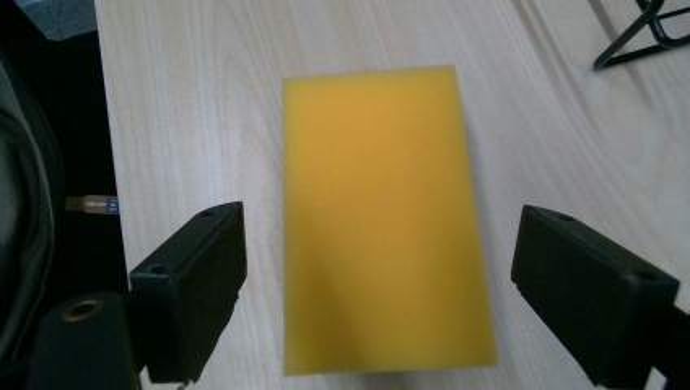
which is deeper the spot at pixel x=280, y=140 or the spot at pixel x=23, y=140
spot at pixel x=23, y=140
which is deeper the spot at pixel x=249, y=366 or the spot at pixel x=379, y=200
spot at pixel x=249, y=366
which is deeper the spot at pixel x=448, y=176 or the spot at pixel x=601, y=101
spot at pixel x=601, y=101
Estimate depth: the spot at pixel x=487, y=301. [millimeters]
117
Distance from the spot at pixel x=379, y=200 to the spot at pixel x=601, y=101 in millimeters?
124
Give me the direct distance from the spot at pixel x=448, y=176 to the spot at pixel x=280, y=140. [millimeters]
84
